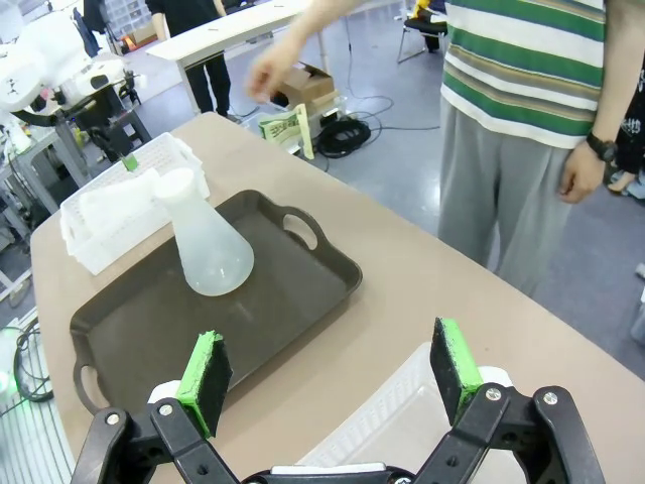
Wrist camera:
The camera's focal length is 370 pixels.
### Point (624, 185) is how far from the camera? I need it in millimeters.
1578

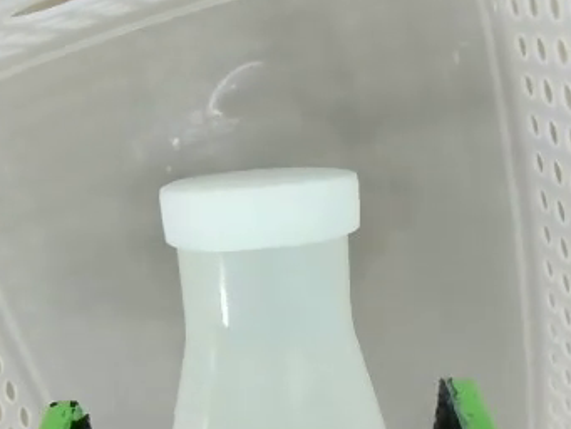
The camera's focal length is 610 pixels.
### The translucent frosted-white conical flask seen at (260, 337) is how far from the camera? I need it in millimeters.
147

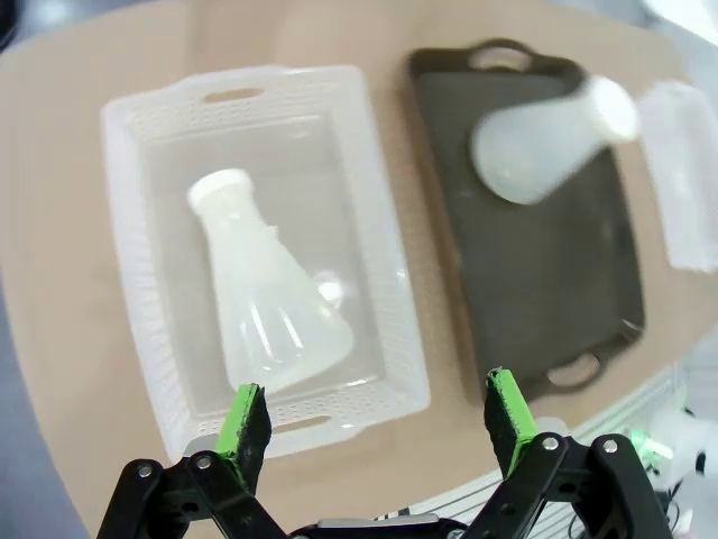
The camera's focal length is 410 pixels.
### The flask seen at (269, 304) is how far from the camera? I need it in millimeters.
283

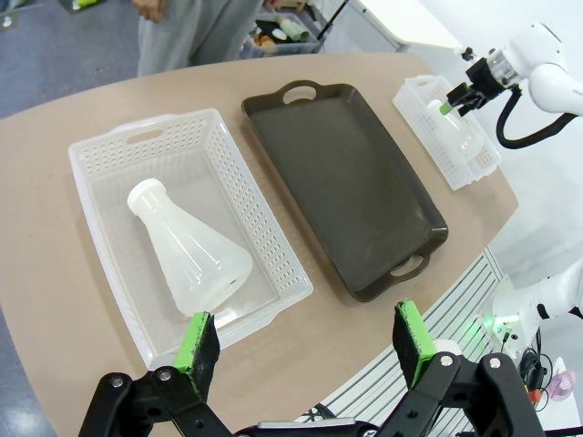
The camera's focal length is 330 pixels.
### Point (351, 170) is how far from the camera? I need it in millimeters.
595

